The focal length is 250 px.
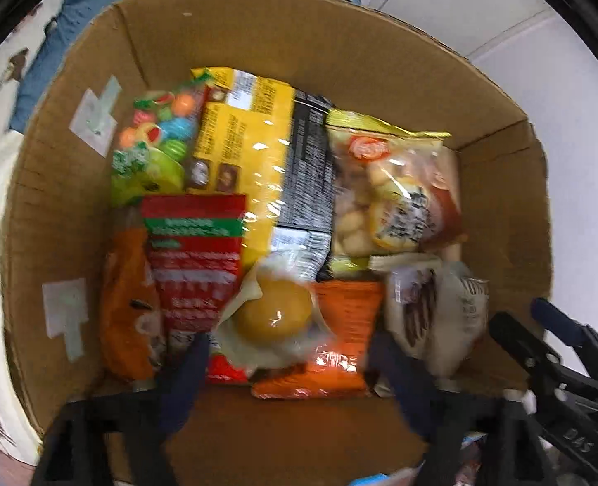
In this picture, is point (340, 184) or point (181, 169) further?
point (340, 184)

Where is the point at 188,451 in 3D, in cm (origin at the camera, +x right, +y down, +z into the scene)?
(-5.4, 10.1, 8.3)

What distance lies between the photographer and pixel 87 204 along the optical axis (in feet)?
0.378

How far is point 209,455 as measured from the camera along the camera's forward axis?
85 mm

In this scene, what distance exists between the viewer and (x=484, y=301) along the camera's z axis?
15.3 centimetres

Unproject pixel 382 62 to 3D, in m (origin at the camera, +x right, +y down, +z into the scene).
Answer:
(0.057, -0.125, 0.135)

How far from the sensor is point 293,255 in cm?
15.9

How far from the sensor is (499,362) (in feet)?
0.502

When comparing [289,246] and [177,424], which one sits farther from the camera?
[289,246]

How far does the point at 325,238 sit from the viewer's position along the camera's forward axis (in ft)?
0.545

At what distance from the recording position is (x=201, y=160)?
0.127m

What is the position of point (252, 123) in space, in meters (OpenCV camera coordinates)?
(-0.027, -0.071, 0.137)

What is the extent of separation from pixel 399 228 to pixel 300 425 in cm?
13.7

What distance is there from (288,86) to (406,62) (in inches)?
3.32

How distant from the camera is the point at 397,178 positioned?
0.473ft

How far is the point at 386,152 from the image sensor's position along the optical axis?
143 mm

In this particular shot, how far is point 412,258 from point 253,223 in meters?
0.114

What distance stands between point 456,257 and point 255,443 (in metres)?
0.234

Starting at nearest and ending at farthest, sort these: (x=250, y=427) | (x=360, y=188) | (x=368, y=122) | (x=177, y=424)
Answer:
(x=177, y=424) → (x=250, y=427) → (x=368, y=122) → (x=360, y=188)

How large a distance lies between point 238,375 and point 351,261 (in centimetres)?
11.4

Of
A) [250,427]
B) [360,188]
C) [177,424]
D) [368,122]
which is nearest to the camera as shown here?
[177,424]

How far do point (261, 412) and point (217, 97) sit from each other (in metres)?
0.196

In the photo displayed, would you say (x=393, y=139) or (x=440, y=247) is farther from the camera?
(x=440, y=247)
